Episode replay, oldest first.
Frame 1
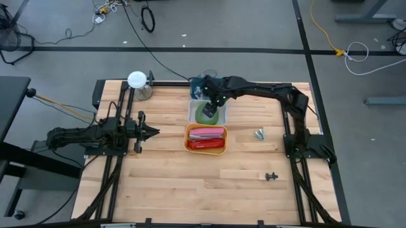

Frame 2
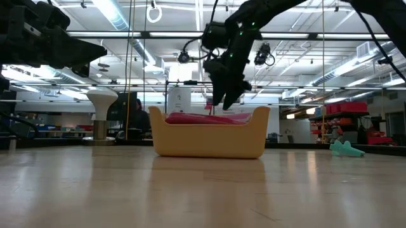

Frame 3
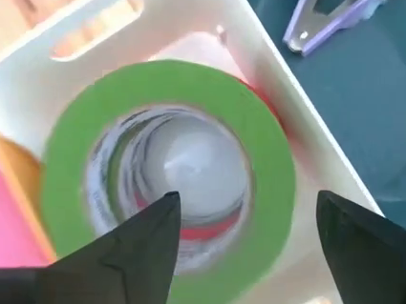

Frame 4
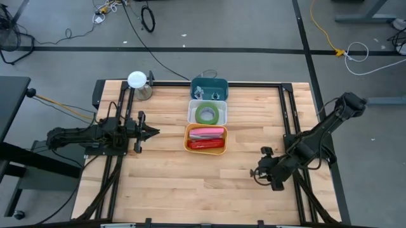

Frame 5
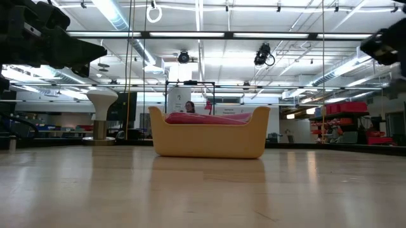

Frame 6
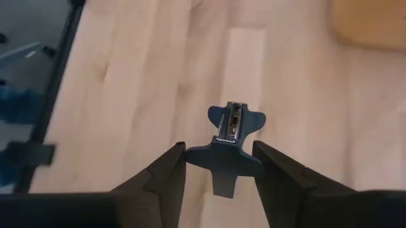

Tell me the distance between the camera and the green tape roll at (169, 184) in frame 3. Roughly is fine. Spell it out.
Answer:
Twenty-one centimetres
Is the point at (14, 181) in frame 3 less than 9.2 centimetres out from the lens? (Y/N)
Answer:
N
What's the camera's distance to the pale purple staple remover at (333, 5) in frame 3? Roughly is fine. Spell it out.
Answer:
Twenty centimetres
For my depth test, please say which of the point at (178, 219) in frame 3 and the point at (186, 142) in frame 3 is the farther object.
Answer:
The point at (186, 142) in frame 3
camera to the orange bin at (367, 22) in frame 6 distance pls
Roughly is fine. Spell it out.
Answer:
Twenty-two centimetres
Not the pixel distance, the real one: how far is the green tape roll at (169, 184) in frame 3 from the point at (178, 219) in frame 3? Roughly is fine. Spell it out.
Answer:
Twelve centimetres
